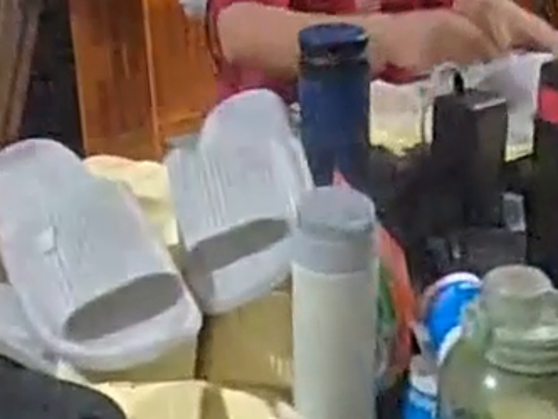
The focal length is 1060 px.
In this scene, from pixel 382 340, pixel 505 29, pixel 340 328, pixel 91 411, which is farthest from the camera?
pixel 505 29

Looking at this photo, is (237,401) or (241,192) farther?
(241,192)

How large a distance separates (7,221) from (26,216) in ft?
0.072

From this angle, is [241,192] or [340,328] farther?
[241,192]

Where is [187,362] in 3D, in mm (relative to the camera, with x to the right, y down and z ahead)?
(-69, 115, 797)

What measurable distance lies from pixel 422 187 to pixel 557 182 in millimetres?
249

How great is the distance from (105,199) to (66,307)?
93 millimetres

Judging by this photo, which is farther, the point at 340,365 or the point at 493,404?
the point at 340,365

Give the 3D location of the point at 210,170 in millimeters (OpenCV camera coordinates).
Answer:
(-62, -35, 972)

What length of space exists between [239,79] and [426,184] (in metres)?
0.412

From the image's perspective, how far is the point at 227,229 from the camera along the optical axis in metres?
0.891

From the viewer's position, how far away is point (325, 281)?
2.513 feet

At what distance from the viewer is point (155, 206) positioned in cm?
89.6

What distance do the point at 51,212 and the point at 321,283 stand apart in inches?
8.70

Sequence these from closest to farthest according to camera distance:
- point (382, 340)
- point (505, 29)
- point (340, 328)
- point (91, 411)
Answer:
point (91, 411), point (340, 328), point (382, 340), point (505, 29)

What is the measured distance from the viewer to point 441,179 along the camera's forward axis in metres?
1.006

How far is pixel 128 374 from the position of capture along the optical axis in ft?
2.555

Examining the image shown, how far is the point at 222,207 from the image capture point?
3.024ft

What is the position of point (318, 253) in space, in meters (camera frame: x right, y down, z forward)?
(0.028, 0.031, 0.759)

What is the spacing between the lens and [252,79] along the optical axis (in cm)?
134.7

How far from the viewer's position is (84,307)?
0.783 metres

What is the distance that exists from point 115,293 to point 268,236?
6.00 inches

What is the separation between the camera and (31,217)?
0.832m
